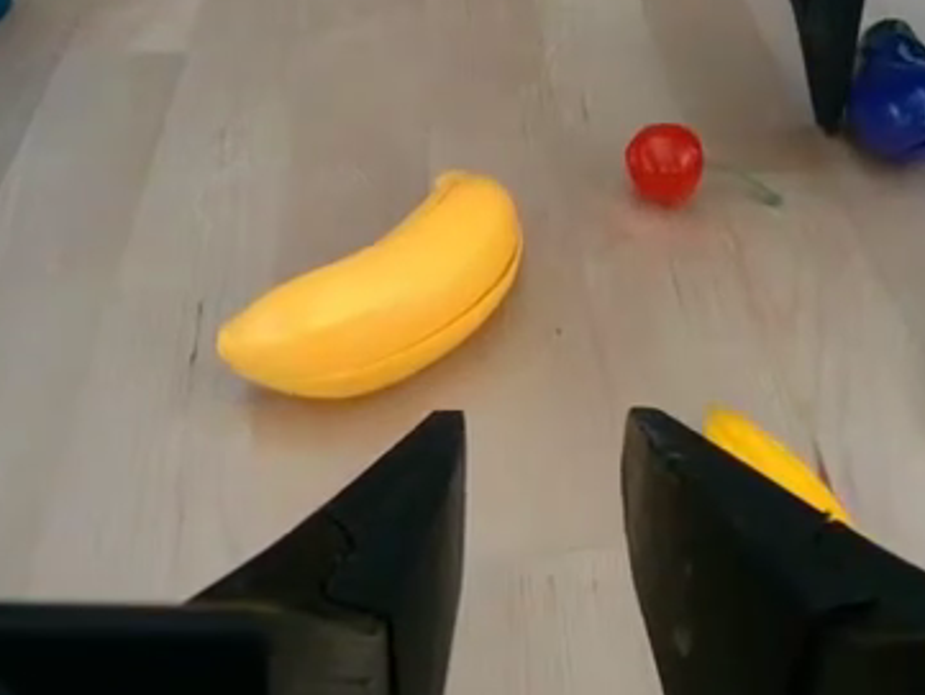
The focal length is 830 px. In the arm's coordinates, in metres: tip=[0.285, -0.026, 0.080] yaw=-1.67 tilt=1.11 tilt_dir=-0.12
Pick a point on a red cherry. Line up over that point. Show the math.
Red cherry: at (664, 152)
Going straight down, the gripper lands at: (494, 689)
Offset right in the picture ≈ 0.055 m
Offset up in the picture ≈ 0.153 m
Picture right, in the arm's axes = (cos(yaw), sin(yaw)) = (cos(-1.67), sin(-1.67)) = (-0.099, -0.995)
Picture up, in the arm's axes = (-sin(yaw), cos(yaw)) = (0.995, -0.099)
Move = offset right * picture right + offset up * picture up = 0.055 * (-0.099, -0.995) + 0.153 * (0.995, -0.099) = (0.147, -0.070) m
Goal = tip + move = (0.285, -0.026) + (0.147, -0.070) = (0.432, -0.096) m
Distance to move = sqrt(0.147^2 + (-0.070)^2) = 0.163 m
Already lined up (within 0.02 m)? 0.163 >= 0.02, so no
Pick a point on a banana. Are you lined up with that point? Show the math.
Banana: at (372, 314)
Going straight down, the gripper lands at: (494, 689)
Offset right in the picture ≈ -0.030 m
Offset up in the picture ≈ 0.077 m
Picture right, in the arm's axes = (cos(yaw), sin(yaw)) = (cos(-1.67), sin(-1.67)) = (-0.099, -0.995)
Picture up, in the arm's axes = (-sin(yaw), cos(yaw)) = (0.995, -0.099)
Move = offset right * picture right + offset up * picture up = -0.030 * (-0.099, -0.995) + 0.077 * (0.995, -0.099) = (0.080, 0.022) m
Goal = tip + move = (0.285, -0.026) + (0.080, 0.022) = (0.365, -0.004) m
Distance to move = sqrt(0.080^2 + 0.022^2) = 0.083 m
Lined up (within 0.02 m)? 0.083 >= 0.02, so no
